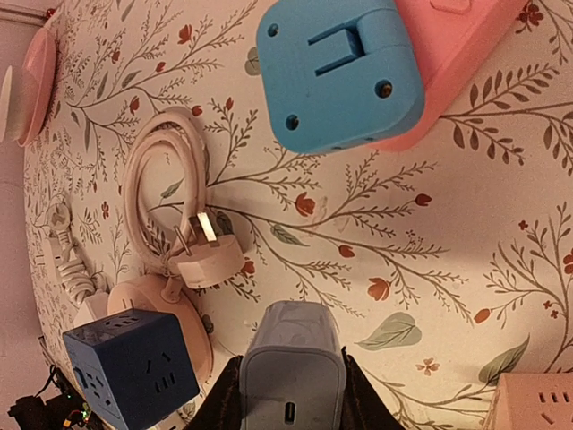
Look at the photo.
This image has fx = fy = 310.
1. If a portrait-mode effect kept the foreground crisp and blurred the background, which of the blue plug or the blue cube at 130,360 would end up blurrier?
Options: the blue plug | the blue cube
the blue cube
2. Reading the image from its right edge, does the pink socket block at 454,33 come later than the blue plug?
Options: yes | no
no
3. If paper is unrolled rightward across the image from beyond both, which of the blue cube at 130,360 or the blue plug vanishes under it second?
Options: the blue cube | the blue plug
the blue plug
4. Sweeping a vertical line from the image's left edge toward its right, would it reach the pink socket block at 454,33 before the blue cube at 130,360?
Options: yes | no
no
